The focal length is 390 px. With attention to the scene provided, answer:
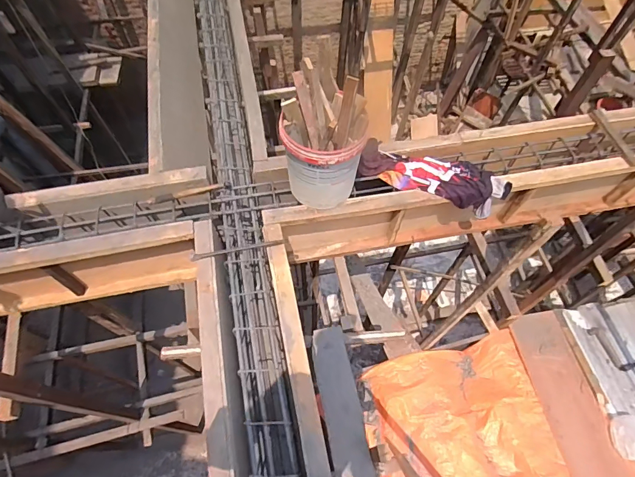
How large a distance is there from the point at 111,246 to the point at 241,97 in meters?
1.066

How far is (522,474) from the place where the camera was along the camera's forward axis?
228.5 cm

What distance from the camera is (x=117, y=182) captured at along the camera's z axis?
1652 mm

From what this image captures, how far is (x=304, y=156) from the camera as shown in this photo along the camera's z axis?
1303 mm

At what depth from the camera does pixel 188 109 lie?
7.191 ft

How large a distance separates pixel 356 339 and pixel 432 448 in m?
1.205

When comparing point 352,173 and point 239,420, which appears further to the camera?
point 352,173

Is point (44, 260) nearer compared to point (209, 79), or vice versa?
point (44, 260)

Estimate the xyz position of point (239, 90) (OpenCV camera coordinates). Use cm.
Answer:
(-42.9, -81.4, 213.4)

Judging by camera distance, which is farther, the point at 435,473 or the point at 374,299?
the point at 374,299

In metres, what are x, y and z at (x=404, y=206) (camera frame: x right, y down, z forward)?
(0.364, -0.133, 1.622)

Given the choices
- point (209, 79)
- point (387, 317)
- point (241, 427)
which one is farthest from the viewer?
point (387, 317)

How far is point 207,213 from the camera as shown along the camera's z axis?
5.491 ft

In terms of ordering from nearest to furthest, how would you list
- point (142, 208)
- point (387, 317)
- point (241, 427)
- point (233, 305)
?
1. point (241, 427)
2. point (233, 305)
3. point (142, 208)
4. point (387, 317)

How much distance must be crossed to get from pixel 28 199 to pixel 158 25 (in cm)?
112.1

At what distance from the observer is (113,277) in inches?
70.05

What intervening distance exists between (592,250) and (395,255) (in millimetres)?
1286

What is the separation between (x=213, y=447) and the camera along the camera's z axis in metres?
1.166

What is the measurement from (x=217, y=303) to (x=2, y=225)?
940 mm

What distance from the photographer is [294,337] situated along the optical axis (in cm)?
133.2

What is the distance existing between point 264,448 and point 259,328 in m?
0.517

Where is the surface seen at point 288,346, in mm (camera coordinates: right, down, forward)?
(-99, 368, 1325)

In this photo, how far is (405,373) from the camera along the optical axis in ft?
8.618
